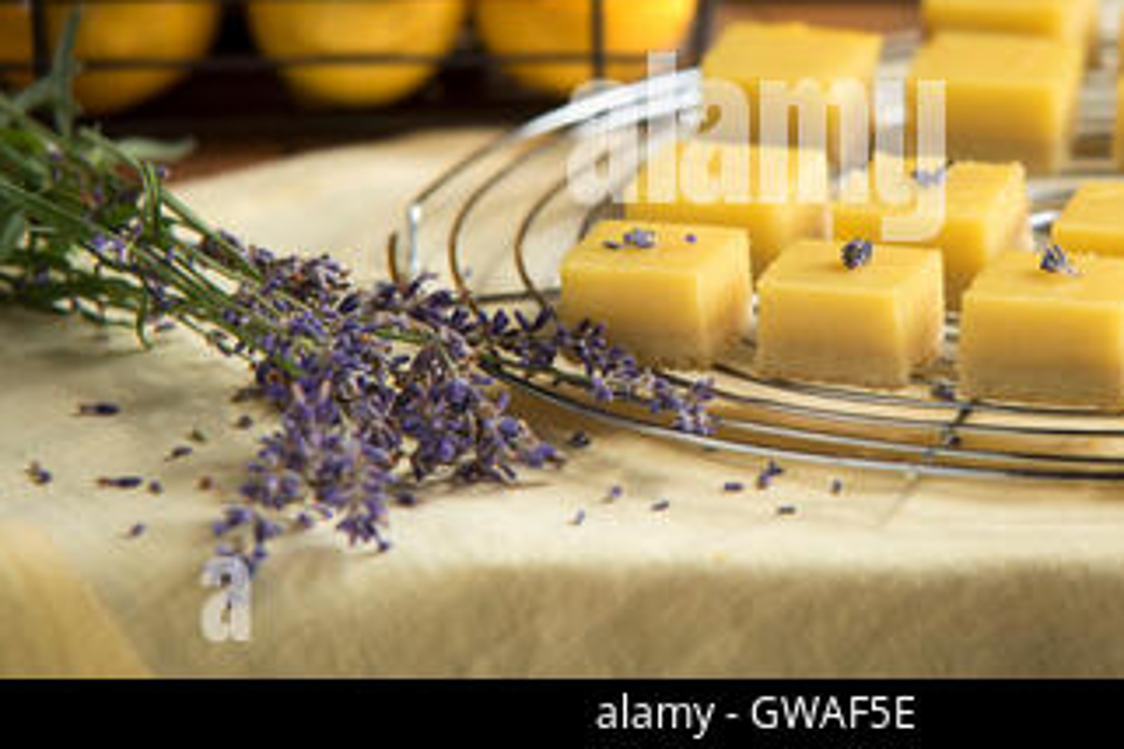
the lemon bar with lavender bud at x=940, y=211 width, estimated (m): 0.030
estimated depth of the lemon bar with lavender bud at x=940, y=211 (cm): 68.3
